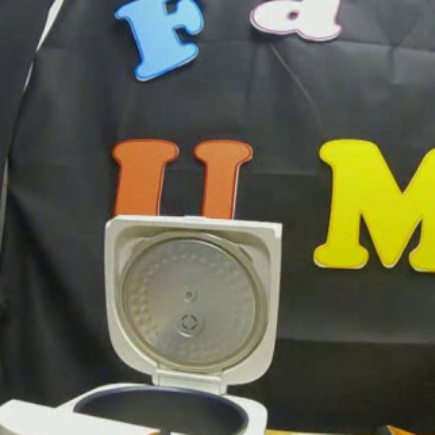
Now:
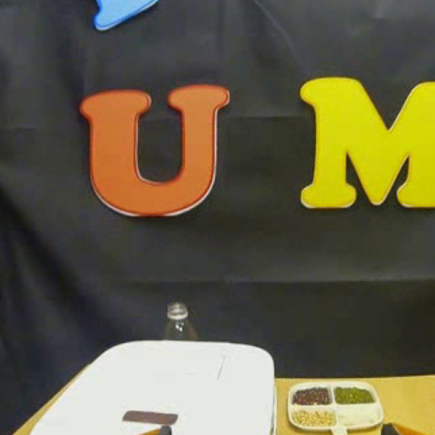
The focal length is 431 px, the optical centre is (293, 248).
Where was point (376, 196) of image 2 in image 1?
[388, 259]
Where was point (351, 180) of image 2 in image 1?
[364, 241]
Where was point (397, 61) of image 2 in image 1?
[413, 126]
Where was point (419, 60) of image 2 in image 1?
[434, 125]
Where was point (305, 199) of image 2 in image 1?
[318, 258]
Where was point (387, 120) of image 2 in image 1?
[401, 183]
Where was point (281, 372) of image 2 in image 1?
[276, 425]
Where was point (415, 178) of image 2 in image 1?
[427, 243]
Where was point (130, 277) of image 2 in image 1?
hidden
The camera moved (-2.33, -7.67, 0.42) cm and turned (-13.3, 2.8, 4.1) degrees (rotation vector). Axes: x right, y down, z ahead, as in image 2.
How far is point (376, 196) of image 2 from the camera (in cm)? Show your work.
In image 1: (388, 259)
Lens distortion: too large to triangulate
Depth ~ 86.8 cm
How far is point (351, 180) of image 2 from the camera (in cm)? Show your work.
In image 1: (364, 241)
Lens distortion: too large to triangulate
Depth ~ 86.3 cm
